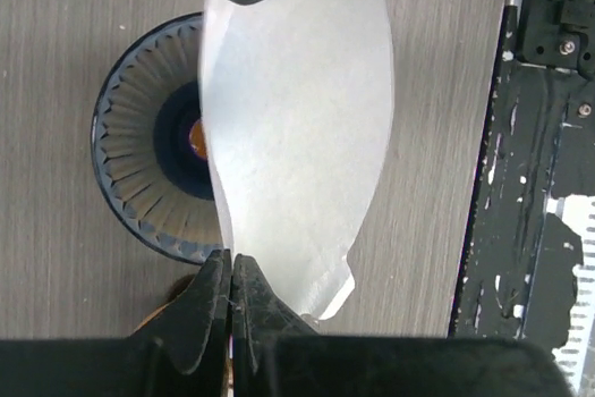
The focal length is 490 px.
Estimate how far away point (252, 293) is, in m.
0.106
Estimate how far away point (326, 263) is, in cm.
15.0
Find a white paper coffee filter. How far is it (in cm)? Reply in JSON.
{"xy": [296, 50], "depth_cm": 14.6}
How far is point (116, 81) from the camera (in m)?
0.177
